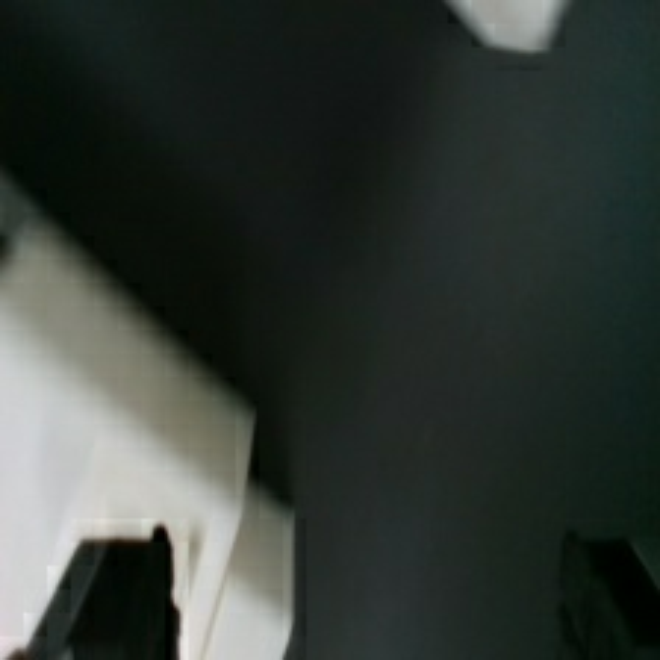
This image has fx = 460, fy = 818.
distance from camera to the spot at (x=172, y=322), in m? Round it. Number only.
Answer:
0.15
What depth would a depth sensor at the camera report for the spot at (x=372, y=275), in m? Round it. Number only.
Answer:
0.15
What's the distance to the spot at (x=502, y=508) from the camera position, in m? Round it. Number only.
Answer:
0.18
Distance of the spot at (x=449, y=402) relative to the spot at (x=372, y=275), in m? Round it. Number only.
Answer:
0.04
